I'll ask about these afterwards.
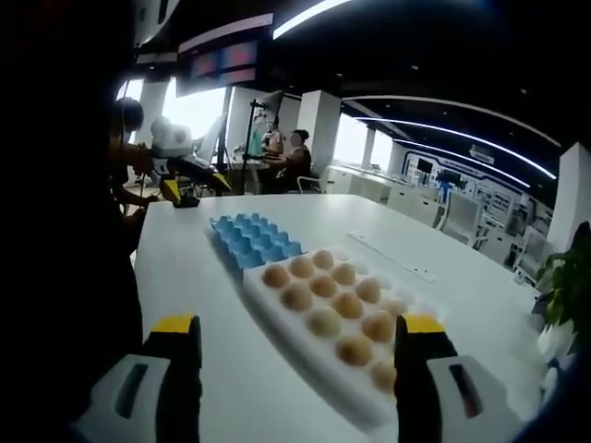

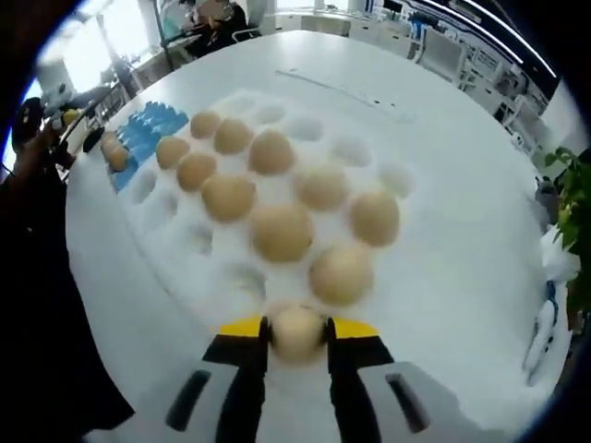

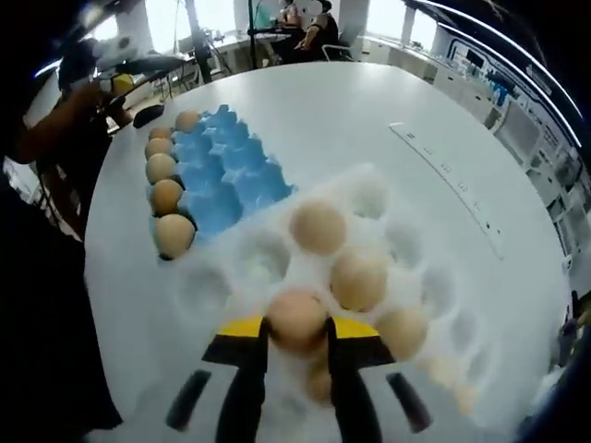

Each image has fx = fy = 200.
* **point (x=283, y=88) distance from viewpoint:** 0.354 meters.
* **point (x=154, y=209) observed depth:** 0.153 meters.
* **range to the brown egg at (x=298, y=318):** 0.100 meters.
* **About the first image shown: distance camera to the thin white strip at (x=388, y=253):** 0.501 meters.
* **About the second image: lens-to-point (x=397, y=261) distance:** 0.158 meters.
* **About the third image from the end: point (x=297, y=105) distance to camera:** 4.522 meters.
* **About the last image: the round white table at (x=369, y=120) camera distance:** 0.291 meters.
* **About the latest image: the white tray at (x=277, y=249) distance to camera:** 0.142 meters.
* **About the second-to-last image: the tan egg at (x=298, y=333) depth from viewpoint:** 0.094 meters.
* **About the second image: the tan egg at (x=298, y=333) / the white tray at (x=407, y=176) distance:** 0.168 meters.
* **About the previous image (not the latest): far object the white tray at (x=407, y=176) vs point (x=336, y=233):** The white tray at (x=407, y=176).
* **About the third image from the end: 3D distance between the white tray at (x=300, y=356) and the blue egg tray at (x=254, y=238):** 0.262 meters.
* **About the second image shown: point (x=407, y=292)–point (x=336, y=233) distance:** 0.092 meters.
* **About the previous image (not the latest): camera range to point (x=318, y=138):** 0.181 meters.
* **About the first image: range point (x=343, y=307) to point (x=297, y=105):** 5.510 meters.
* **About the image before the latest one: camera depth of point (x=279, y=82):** 0.293 meters.
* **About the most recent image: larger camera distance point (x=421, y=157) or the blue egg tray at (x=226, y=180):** Point (x=421, y=157).
